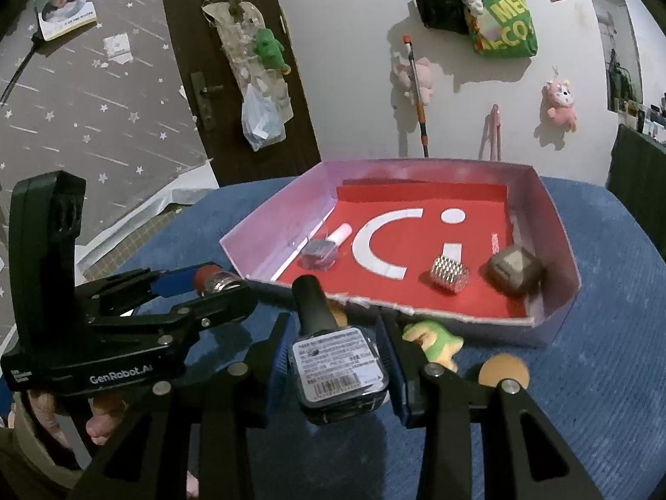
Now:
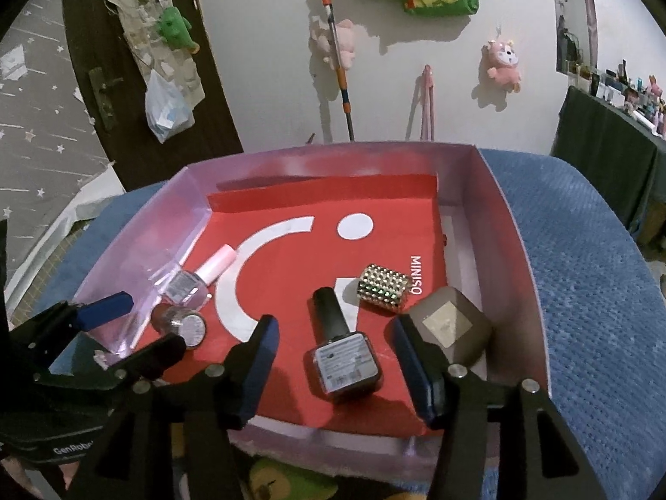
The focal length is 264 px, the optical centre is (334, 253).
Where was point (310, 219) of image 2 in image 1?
[420, 209]
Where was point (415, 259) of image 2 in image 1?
[494, 235]
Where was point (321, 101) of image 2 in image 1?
[400, 132]
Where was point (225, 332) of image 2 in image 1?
[363, 271]
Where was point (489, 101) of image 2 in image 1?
[549, 141]
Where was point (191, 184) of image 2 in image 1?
[321, 178]
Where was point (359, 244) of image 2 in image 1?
[457, 227]
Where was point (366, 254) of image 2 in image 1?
[462, 232]
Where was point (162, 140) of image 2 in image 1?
[256, 149]
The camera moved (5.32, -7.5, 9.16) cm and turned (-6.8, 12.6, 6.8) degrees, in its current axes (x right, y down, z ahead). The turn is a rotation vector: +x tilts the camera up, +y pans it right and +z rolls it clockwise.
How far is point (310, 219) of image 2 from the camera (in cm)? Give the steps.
In image 1: (420, 209)
Lens distortion: small
Corrected for the turn = (420, 209) rotated by (6.8, -12.6, -6.8) degrees = (353, 172)
Parallax in y = 172 - 219 = -47 px
Pixels from centre = 172 - 253 = -81 px
Depth = (focal length × move down - pixels from centre × move ahead) / parallax = (264 × (-7.5) - (-81) × 9.16) / (-47) = (-1980 - (-741.96)) / (-47) = -1238.04 / (-47) = 26.3 cm
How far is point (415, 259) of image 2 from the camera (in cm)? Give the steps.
In image 1: (494, 235)
Lens distortion: too large to triangulate
Depth by eye ≈ 19.9 cm
